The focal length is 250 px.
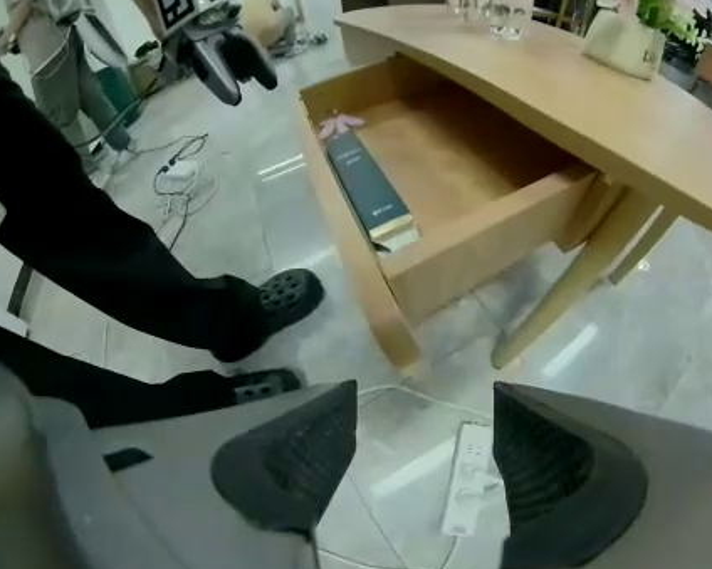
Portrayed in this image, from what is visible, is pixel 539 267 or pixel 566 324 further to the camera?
pixel 539 267

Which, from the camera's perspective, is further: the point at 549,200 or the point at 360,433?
the point at 360,433

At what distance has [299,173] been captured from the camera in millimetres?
861

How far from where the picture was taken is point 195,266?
2.476 feet

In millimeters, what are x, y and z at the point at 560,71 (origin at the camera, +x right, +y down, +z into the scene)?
(187, -212, 144)

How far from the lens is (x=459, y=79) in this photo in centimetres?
16.4

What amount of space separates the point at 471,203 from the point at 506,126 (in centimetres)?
15.8

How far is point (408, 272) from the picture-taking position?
0.142 m

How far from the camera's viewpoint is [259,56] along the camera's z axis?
278 millimetres

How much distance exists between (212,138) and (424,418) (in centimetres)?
155.6

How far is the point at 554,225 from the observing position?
6.41 inches

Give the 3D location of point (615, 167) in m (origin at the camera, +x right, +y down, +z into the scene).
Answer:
(0.140, -0.065, 0.084)

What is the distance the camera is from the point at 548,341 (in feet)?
1.413

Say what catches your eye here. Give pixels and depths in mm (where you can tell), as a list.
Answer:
- small plant (628, 34)
- white power strip (471, 477): 337 mm
- drawer (457, 173): 240 mm

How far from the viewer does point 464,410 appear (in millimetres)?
420

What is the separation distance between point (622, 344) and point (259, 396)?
777 millimetres

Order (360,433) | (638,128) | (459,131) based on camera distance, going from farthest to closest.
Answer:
1. (360,433)
2. (459,131)
3. (638,128)

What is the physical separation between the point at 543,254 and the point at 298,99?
0.614 m
